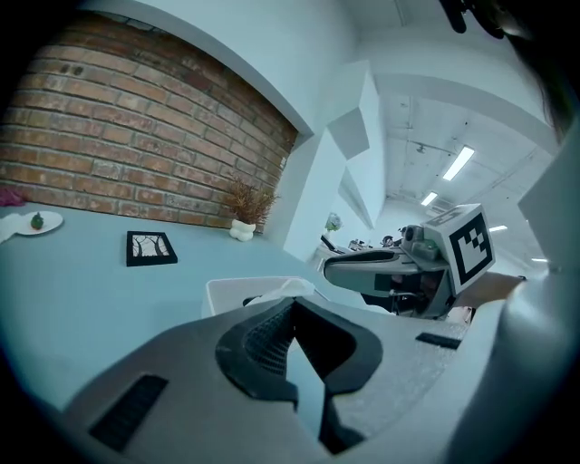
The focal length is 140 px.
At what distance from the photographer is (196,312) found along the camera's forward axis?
177mm

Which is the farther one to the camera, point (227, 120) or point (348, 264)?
point (227, 120)

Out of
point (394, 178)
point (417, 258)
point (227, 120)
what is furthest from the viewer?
point (394, 178)

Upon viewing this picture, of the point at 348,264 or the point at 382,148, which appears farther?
the point at 382,148

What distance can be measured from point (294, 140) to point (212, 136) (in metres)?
0.513

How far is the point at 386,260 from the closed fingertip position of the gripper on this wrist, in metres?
0.108

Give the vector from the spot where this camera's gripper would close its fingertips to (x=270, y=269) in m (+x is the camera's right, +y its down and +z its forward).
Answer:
(-0.075, 0.071, 0.322)

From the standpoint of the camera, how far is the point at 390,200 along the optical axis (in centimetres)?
403.6

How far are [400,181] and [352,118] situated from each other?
4186 mm

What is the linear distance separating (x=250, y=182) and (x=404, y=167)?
3.935 meters

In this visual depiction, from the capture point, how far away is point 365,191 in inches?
73.59

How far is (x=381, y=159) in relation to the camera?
2.152 meters

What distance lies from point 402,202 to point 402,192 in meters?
0.373

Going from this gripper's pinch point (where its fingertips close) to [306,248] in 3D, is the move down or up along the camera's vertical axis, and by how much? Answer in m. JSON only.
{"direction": "down", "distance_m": 0.071}

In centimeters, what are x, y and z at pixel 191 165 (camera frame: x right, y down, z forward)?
(-38.9, -25.9, 43.8)

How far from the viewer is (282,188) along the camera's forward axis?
2.616ft

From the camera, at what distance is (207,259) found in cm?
33.5

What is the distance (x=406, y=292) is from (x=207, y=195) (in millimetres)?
677

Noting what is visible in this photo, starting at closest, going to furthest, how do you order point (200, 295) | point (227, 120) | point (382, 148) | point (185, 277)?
point (200, 295) → point (185, 277) → point (227, 120) → point (382, 148)

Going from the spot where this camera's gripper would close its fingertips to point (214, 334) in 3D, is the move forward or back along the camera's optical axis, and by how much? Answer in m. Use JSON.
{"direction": "back", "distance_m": 0.061}

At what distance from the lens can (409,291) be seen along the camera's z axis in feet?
0.373

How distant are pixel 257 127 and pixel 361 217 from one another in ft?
9.966

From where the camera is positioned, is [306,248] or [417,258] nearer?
[417,258]

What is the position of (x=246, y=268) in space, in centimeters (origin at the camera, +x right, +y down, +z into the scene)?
(-12.7, 10.8, 37.8)

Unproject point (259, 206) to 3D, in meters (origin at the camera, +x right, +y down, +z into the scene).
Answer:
(-0.131, -0.105, 0.556)

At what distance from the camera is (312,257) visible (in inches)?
43.01

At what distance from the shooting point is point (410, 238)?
0.146m
